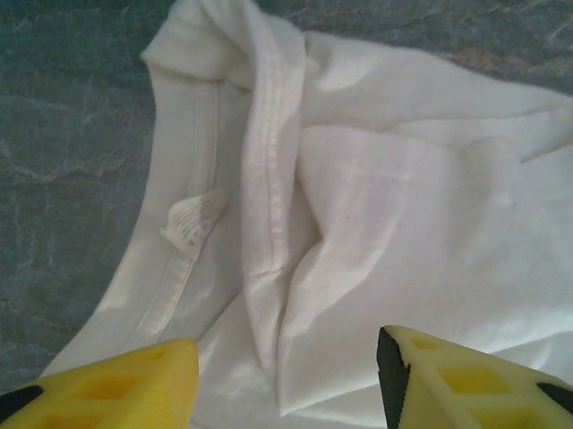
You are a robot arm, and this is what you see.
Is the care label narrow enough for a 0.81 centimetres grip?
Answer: no
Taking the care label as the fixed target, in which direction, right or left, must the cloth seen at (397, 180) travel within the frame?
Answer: left
